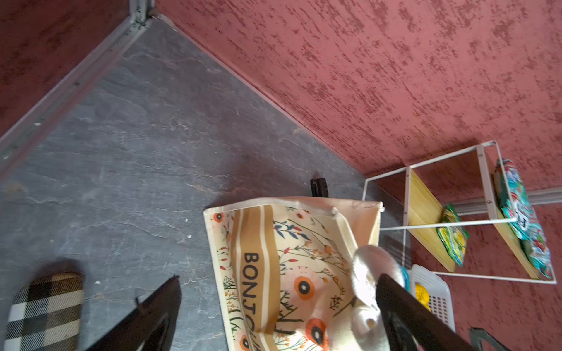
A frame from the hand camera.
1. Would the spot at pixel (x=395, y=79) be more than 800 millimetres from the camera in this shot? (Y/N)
N
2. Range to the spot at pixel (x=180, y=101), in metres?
0.432 metres
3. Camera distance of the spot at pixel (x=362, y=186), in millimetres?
748 millimetres
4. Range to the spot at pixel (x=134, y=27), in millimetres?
439 millimetres
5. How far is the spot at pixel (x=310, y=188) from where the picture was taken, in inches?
23.1 inches
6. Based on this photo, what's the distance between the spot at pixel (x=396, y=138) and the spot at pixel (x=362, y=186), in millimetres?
212 millimetres
